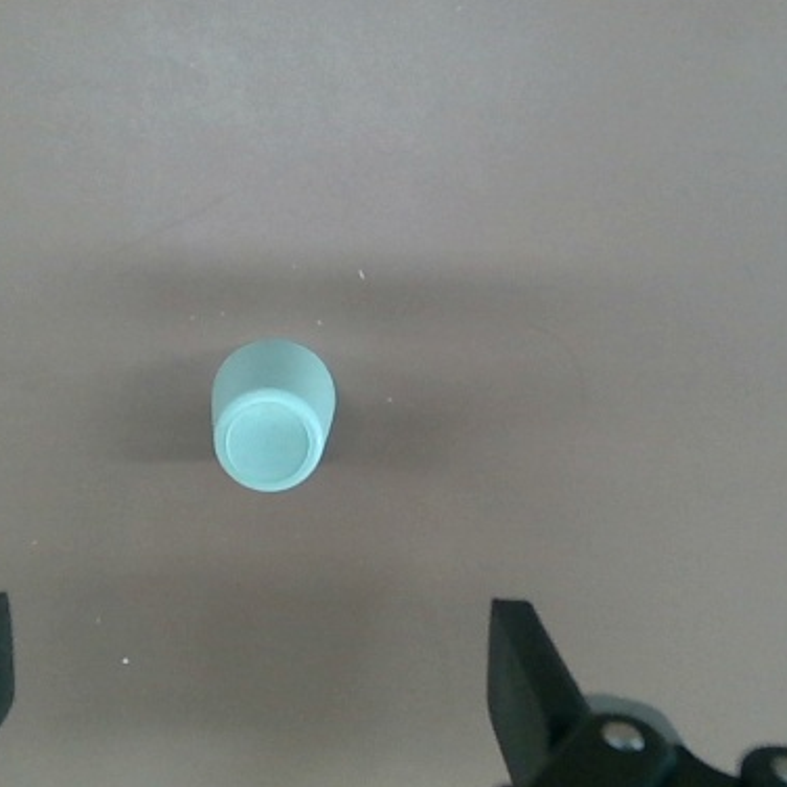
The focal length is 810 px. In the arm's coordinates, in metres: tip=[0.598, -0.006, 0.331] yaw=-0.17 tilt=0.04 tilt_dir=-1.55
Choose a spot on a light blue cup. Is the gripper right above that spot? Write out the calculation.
Light blue cup: at (273, 398)
Going straight down, the gripper lands at: (285, 334)
Gap right in the image: about -0.006 m
Gap up in the image: about -0.018 m
Image right, in the arm's axes = (cos(yaw), sin(yaw)) = (cos(-0.17), sin(-0.17)) = (0.986, -0.169)
Image up, in the arm's axes = (-sin(yaw), cos(yaw)) = (0.169, 0.986)
Move = gap right * image right + gap up * image up = -0.006 * (0.986, -0.169) + (-0.018) * (0.169, 0.986) = (-0.009, -0.017) m
Target = tip + move = (0.598, -0.006) + (-0.009, -0.017) = (0.589, -0.023) m
Distance to move = sqrt((-0.009)^2 + (-0.017)^2) = 0.019 m
Lined up (within 0.02 m)? 0.019 < 0.02, so yes
